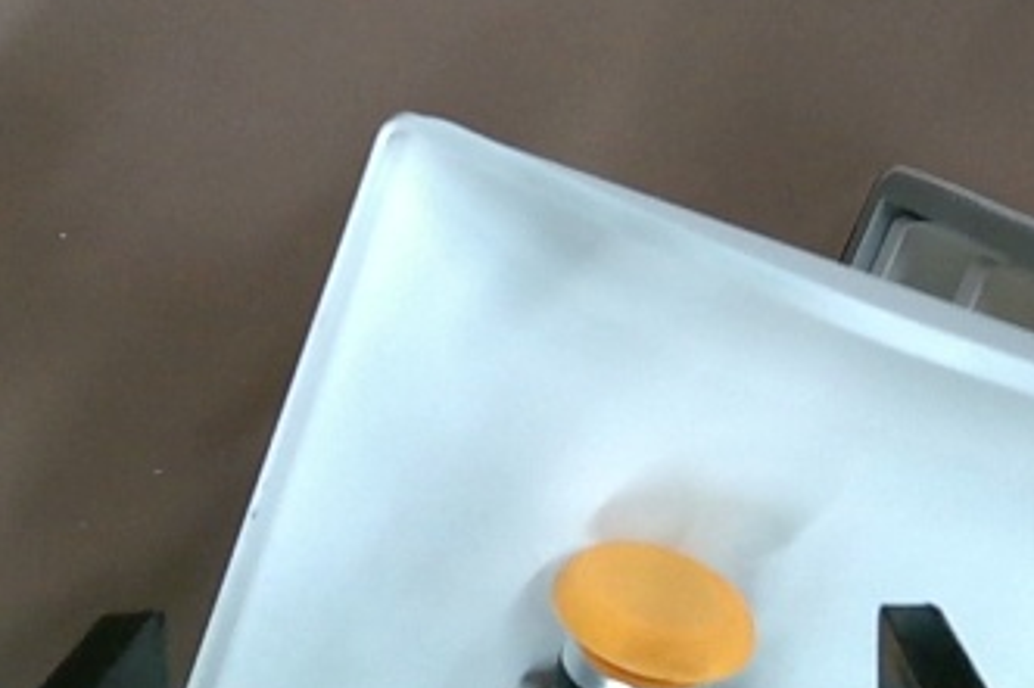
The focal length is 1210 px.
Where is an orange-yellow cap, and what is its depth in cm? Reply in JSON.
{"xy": [652, 617], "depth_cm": 22.1}
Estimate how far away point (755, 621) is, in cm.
23.9
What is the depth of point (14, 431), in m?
0.434
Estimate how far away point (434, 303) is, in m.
0.219
